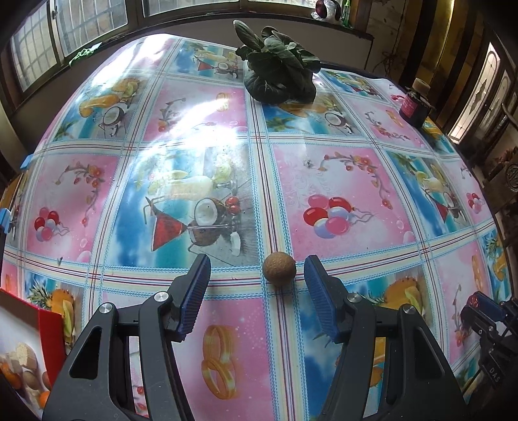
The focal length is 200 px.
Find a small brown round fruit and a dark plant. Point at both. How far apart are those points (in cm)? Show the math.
Small brown round fruit: pixel (279, 271), depth: about 11.4 cm
Dark plant: pixel (281, 67), depth: about 22.5 cm
Difference in the image plane: about 23.7 cm
Depth difference = 22.5 - 11.4 = 11.1 cm
Straight-line distance = sqrt(difference in the image plane^2 + depth difference^2) = sqrt(23.7^2 + 11.1^2) = 26.2 cm
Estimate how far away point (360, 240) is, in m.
0.145
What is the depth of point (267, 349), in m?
0.105
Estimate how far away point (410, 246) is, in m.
0.143
